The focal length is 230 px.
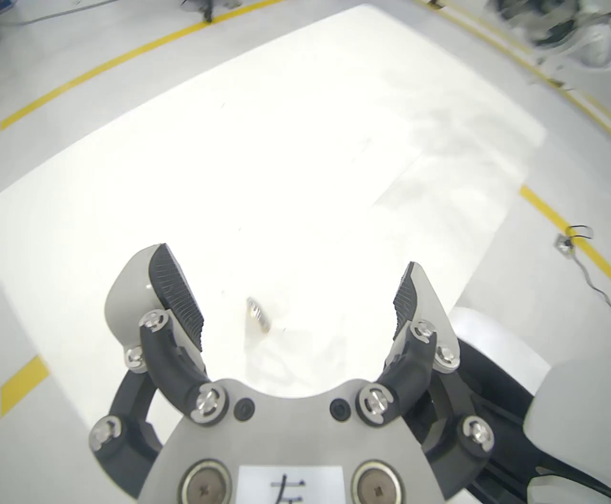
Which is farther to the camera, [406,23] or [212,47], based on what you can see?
[406,23]

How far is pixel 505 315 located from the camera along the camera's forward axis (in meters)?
1.100

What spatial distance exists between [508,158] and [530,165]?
0.203 ft

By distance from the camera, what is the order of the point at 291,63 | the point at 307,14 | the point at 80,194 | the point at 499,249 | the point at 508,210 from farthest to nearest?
the point at 307,14, the point at 499,249, the point at 291,63, the point at 508,210, the point at 80,194

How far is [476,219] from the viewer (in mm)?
383

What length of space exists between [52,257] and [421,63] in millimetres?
799

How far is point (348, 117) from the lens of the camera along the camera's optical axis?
1.361ft

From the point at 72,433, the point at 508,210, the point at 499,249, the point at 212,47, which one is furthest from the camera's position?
the point at 212,47

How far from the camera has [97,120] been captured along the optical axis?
1.275 metres

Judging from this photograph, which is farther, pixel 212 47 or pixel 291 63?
pixel 212 47

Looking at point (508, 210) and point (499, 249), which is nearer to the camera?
point (508, 210)

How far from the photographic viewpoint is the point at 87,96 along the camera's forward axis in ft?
4.375

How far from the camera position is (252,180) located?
350 millimetres

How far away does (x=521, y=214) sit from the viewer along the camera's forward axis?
135.3 cm

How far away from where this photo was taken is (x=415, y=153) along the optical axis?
408mm

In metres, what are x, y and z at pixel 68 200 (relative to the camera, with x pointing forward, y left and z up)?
(0.307, 0.327, 0.075)

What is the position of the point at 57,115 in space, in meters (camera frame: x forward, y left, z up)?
(1.274, 1.487, 0.849)

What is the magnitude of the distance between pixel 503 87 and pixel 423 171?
2.328 metres

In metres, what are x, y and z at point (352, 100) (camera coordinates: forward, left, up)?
(0.431, -0.107, 0.292)

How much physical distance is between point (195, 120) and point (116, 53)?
1.970 metres

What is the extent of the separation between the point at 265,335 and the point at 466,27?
3.349 m

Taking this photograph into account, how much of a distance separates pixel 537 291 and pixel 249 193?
163.0cm

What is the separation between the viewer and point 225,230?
319 millimetres
